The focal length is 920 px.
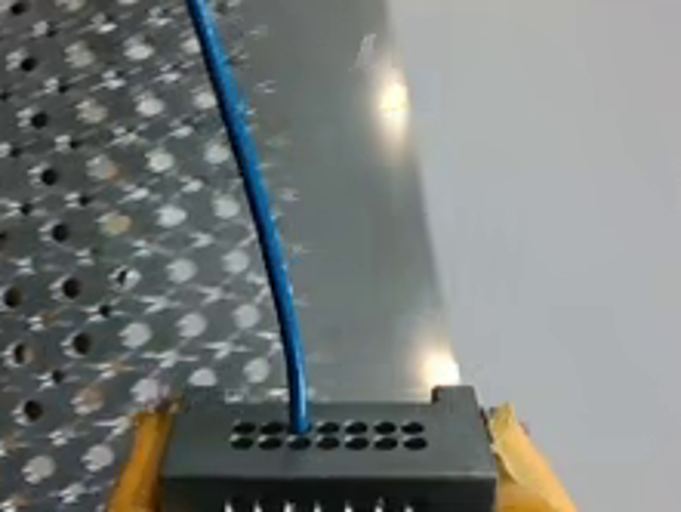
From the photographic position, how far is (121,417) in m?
0.316

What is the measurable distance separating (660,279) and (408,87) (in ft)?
0.413

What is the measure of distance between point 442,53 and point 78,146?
0.458 ft

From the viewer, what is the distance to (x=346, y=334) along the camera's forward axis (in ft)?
1.092

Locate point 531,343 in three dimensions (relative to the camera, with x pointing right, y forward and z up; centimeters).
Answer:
(7.4, 36.1, -3.4)

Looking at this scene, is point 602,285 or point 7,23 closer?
point 7,23

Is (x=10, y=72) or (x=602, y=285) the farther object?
(x=602, y=285)

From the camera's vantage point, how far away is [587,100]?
0.370m

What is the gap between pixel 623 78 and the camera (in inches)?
14.70

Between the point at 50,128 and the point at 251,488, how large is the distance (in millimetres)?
244

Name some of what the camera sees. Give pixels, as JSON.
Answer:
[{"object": "blue cable", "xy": [248, 183]}, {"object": "black connector", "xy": [331, 454]}]

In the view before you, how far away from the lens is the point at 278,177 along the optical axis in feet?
1.097

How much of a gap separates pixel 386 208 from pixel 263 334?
0.211ft

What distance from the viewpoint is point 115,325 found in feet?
1.047

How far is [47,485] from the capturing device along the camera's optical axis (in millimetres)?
310

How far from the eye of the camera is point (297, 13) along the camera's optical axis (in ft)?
1.122

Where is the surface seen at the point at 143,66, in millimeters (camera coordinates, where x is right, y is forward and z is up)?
(-70, 330, 67)

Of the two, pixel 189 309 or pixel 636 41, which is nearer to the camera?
pixel 189 309
